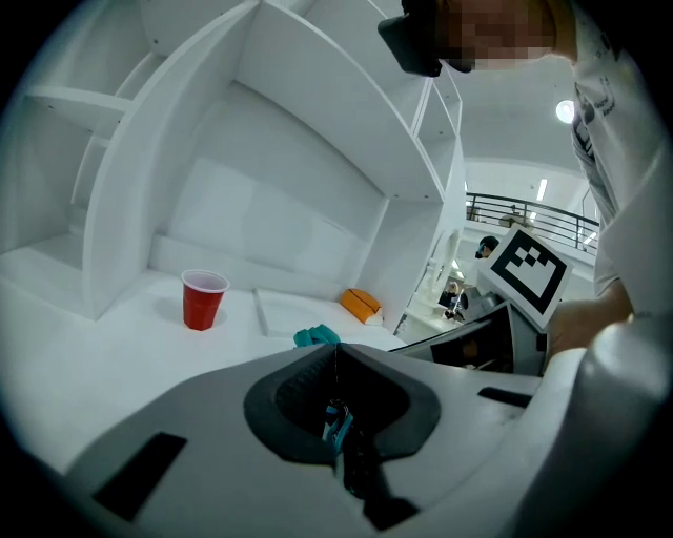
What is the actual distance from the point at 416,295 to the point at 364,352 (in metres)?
1.238

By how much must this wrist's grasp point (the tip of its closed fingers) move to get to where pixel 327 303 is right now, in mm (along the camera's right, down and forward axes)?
(-32, 79, 462)

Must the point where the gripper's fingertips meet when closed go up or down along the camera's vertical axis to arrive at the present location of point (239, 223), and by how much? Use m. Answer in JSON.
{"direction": "up", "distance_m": 0.169}

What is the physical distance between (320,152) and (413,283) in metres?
0.539

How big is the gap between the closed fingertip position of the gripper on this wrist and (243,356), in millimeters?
202

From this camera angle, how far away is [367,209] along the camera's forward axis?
625mm

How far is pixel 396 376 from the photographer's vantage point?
62 millimetres

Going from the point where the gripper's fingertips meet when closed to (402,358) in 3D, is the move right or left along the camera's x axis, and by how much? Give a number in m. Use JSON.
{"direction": "right", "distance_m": 0.030}

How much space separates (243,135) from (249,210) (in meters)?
0.205

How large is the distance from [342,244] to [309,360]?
54.2cm

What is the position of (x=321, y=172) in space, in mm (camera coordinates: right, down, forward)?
(-41, -303, 467)

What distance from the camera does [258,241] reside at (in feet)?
1.376

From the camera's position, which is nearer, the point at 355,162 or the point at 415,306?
the point at 355,162

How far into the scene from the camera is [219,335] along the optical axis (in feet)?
0.734

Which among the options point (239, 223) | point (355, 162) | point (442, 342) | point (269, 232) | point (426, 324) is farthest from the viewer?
point (426, 324)

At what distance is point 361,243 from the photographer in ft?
2.155

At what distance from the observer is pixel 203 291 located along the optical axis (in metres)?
0.186

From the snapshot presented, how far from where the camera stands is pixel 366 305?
539mm

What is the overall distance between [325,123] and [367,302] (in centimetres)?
58.2

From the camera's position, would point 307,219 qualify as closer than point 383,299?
Yes

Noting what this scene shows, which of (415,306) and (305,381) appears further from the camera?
(415,306)

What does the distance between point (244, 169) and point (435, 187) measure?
57.3 cm

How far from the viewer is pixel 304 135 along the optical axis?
0.393m

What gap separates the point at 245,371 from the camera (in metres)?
0.063

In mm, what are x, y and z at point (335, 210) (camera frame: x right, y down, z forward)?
(7, -198, 541)

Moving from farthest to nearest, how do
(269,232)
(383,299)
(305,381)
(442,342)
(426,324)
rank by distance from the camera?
(426,324)
(383,299)
(269,232)
(442,342)
(305,381)

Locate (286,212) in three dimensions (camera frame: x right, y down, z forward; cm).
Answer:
(-14.0, -16.0, 44.5)
